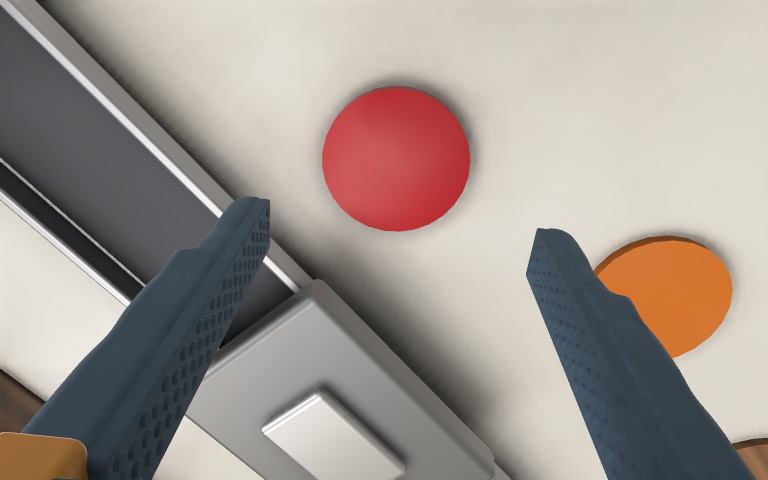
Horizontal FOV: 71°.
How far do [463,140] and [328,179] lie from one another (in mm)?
66

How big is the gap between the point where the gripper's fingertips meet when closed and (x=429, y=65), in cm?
10.9

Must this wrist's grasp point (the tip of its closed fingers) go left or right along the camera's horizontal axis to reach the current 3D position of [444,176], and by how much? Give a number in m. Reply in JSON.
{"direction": "right", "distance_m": 0.023}

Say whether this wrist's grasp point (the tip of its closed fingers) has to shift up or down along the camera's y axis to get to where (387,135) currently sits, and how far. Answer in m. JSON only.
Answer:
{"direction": "up", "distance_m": 0.047}

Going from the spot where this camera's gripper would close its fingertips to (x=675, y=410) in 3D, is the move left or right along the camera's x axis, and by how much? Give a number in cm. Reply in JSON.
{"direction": "right", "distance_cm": 4.5}

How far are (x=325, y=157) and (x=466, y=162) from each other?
6.6 centimetres

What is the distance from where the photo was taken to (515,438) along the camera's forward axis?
0.34m

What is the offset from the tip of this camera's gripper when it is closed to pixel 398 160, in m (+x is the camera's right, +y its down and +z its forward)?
(0.002, -0.036, 0.084)

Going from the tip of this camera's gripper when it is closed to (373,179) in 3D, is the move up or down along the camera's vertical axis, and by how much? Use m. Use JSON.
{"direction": "up", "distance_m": 0.028}

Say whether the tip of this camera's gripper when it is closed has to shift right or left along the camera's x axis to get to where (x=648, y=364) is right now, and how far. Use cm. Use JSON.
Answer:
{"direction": "right", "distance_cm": 4.6}

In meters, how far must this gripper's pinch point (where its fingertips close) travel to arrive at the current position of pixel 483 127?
0.11

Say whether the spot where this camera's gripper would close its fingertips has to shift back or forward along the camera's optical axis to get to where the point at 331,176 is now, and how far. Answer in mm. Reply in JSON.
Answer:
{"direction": "forward", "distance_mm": 91}

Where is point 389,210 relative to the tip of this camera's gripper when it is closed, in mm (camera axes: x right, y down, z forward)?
(-3, -14, 95)

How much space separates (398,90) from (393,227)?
0.219ft

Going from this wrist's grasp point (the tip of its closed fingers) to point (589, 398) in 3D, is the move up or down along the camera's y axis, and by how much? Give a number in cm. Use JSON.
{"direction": "down", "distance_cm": 3.3}

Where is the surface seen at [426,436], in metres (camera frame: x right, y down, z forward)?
(0.022, 0.102, 0.282)

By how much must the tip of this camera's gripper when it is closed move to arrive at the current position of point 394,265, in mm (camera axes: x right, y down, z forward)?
(0, 14, 120)

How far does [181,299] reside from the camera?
4.32 inches

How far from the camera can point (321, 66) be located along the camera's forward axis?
24.6 centimetres

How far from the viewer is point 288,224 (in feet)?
0.92
